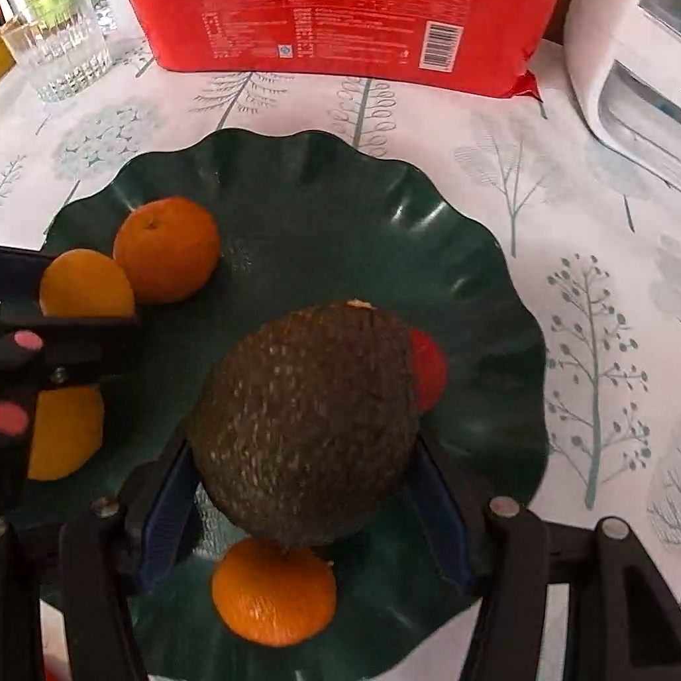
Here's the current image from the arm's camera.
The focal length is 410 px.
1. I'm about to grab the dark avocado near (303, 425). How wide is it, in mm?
approx. 58 millimetres
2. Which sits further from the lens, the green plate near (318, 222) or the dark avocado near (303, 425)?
the green plate
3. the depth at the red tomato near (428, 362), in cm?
approx. 11.5 centimetres
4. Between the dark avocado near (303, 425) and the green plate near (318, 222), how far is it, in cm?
approx. 11.6 centimetres
